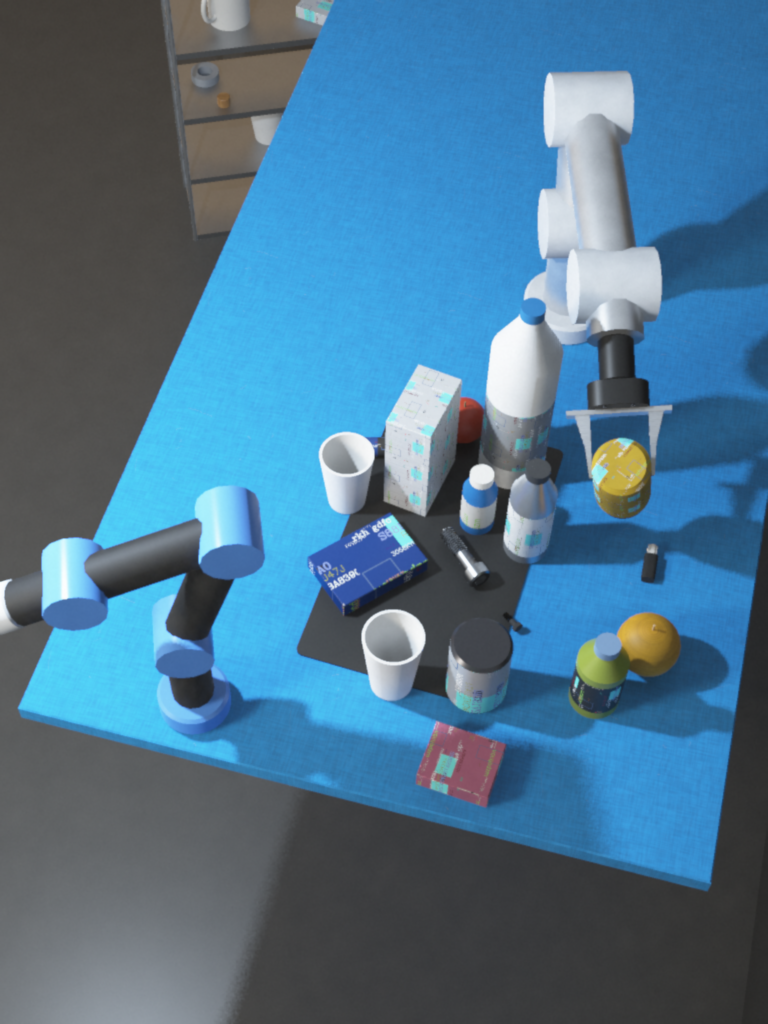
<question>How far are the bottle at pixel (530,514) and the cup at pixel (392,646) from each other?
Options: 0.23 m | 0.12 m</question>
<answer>0.23 m</answer>
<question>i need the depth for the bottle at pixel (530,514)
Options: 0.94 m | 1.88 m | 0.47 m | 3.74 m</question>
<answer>1.88 m</answer>
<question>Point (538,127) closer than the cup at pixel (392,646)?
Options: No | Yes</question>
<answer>No</answer>
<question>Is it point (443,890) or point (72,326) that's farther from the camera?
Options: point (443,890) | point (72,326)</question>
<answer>point (72,326)</answer>
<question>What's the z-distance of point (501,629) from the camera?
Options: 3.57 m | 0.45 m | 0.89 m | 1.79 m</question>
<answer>1.79 m</answer>
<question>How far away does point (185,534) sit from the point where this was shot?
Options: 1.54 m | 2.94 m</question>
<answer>1.54 m</answer>
